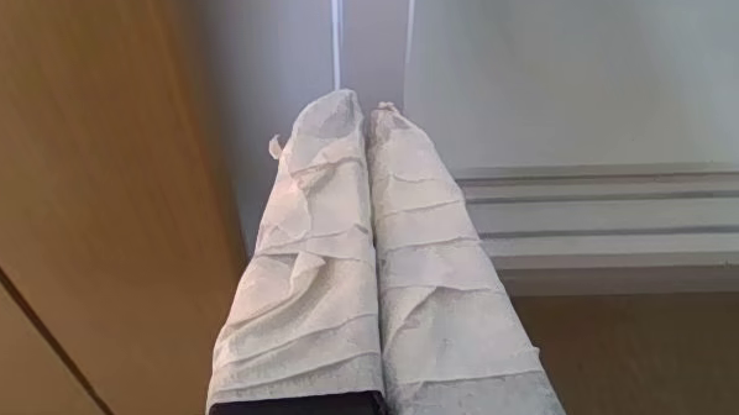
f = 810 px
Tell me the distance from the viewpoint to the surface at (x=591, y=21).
The depth is 93.4 centimetres.
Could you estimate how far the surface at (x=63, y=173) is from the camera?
I'd say 37.5 centimetres.
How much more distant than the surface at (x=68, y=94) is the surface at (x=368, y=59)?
It's 18.4 centimetres deeper.
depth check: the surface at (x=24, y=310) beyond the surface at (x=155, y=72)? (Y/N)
Y.
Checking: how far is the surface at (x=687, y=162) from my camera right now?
I'd say 84.0 centimetres.
